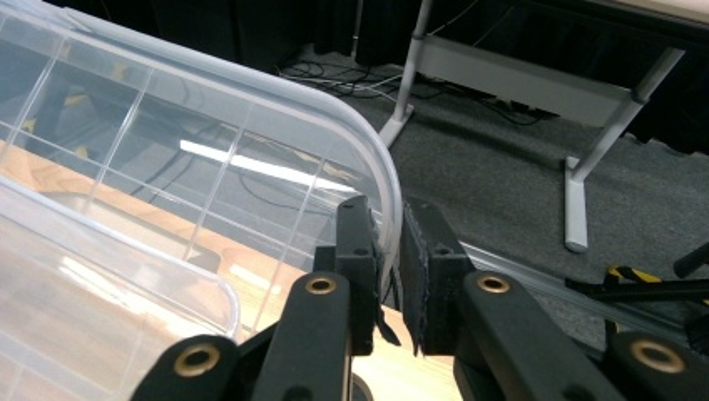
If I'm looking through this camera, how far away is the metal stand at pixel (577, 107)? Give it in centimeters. 128.8 centimeters
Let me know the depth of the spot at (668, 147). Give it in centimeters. 170.8 centimeters
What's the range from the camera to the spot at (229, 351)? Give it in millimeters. 56 millimeters
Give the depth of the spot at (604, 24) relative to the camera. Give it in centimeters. 67.3 centimeters
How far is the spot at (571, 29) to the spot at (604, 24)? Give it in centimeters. 90.7 centimeters
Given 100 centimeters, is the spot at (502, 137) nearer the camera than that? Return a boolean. False
